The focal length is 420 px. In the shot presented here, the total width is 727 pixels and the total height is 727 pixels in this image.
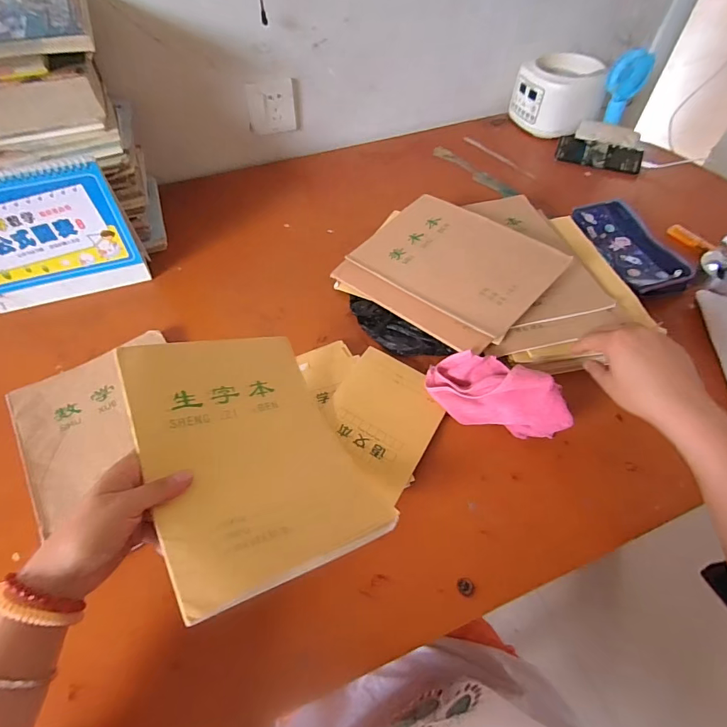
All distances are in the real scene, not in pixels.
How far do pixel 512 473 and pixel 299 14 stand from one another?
0.767 m

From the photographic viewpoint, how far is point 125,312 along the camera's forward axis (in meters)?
0.609

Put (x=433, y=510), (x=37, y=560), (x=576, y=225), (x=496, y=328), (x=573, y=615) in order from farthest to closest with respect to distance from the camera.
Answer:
1. (x=573, y=615)
2. (x=576, y=225)
3. (x=496, y=328)
4. (x=433, y=510)
5. (x=37, y=560)

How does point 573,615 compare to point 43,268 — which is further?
point 573,615

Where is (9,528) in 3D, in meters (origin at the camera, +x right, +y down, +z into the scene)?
(-0.376, 0.176, 0.447)

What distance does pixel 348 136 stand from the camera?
839 mm

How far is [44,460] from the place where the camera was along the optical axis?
17.97 inches

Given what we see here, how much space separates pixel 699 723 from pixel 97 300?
1.273 meters

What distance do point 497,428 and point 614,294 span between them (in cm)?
25.9

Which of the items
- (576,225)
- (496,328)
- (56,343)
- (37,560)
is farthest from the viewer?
(576,225)

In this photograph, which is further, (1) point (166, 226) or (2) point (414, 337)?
(1) point (166, 226)

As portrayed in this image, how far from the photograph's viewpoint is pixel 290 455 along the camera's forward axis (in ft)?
1.380

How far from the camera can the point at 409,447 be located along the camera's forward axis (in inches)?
18.22

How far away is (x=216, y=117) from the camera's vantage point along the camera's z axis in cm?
74.8

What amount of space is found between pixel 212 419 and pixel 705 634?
3.190 ft

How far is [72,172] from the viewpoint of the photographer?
517 millimetres

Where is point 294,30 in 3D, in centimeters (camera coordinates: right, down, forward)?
(-11.5, -55.0, 69.3)

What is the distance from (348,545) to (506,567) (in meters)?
0.175

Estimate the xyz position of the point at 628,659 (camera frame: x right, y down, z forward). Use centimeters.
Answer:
(56.6, 63.2, 89.6)

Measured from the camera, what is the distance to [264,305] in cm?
60.7

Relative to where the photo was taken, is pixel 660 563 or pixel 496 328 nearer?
pixel 496 328

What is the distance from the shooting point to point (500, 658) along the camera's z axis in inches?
18.61

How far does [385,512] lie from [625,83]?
2.842 ft
